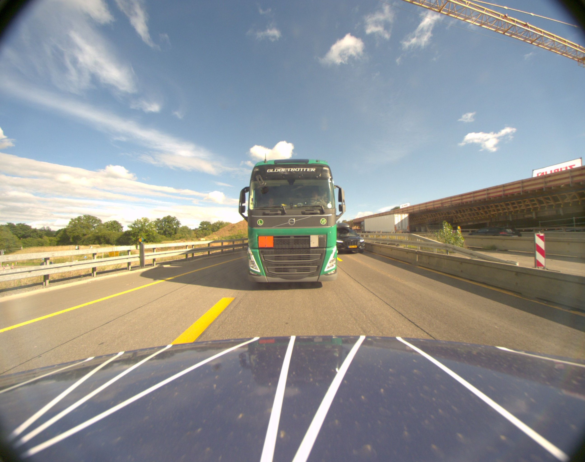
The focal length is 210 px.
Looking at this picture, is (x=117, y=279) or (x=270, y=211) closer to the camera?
(x=270, y=211)

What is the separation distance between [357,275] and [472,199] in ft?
95.7

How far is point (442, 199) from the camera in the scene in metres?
32.0

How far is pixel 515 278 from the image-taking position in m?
4.51

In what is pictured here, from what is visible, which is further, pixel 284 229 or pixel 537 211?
pixel 537 211

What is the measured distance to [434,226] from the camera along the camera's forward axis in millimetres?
38498

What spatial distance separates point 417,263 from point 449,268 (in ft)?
5.77

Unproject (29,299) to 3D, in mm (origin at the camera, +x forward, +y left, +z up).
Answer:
(5710, 7349, -1839)

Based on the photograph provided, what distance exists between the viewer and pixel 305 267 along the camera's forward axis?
17.0 ft

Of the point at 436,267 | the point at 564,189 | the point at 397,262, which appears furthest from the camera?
the point at 564,189

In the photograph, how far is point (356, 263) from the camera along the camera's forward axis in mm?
9990

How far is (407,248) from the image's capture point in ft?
46.3

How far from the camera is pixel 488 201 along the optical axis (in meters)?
25.1

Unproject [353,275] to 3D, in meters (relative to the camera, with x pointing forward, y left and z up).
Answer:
(7.53, -2.18, -1.55)

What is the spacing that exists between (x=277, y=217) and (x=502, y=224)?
34010 millimetres

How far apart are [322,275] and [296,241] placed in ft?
3.82

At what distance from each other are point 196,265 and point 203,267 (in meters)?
0.98

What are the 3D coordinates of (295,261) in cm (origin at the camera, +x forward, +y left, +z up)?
(547, -4, -75)

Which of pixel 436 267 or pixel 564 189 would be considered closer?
pixel 436 267

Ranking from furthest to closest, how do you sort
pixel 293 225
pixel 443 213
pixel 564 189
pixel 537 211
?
pixel 443 213 > pixel 537 211 > pixel 564 189 > pixel 293 225

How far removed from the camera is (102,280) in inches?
319

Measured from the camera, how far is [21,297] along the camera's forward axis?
594 centimetres

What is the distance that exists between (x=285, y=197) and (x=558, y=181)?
2658 centimetres
